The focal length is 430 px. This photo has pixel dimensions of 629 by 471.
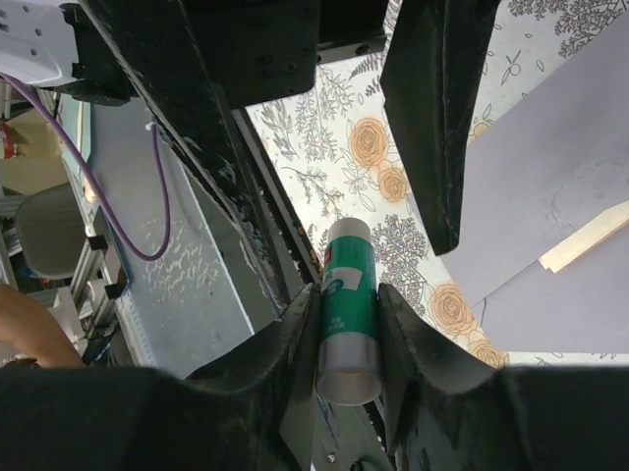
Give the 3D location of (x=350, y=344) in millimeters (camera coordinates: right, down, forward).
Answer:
(10, 31, 119)

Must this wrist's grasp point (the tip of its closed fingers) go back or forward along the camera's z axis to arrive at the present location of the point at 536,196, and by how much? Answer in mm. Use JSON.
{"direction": "forward", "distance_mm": 99}

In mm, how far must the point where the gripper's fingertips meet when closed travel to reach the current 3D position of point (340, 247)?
18

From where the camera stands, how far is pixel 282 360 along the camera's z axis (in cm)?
8.2

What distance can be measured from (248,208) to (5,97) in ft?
4.851

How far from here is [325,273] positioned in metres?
0.150

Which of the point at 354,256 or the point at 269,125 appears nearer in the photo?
the point at 354,256

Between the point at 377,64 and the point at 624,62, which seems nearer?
the point at 624,62

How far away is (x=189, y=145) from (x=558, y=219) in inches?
8.57

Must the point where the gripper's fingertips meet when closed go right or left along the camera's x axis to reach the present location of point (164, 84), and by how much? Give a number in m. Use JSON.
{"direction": "left", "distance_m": 0.049}

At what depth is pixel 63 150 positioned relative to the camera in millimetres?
969

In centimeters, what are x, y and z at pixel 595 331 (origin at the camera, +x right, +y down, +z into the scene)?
(16.6, 5.7, 23.5)

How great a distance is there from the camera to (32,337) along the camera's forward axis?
39.97 inches

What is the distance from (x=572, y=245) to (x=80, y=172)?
0.931m

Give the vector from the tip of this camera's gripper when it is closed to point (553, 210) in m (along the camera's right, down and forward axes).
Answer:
(0.130, -0.035, 0.093)

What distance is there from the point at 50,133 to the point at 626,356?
1095 mm

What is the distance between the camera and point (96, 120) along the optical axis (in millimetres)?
794

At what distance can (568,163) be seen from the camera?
0.232 meters

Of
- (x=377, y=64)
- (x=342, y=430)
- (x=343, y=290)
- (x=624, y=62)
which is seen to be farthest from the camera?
(x=342, y=430)

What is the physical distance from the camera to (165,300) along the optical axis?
688 millimetres

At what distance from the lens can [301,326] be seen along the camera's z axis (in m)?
0.103

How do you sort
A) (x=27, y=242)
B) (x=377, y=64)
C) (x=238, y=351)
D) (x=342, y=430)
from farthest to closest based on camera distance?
(x=27, y=242) > (x=342, y=430) > (x=377, y=64) > (x=238, y=351)

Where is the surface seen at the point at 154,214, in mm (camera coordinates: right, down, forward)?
(-241, -32, 671)

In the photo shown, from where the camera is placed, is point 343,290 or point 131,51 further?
point 343,290

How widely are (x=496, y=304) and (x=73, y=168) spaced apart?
0.928 metres

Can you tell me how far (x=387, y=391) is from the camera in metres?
0.114

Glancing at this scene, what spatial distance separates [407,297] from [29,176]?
243.6cm
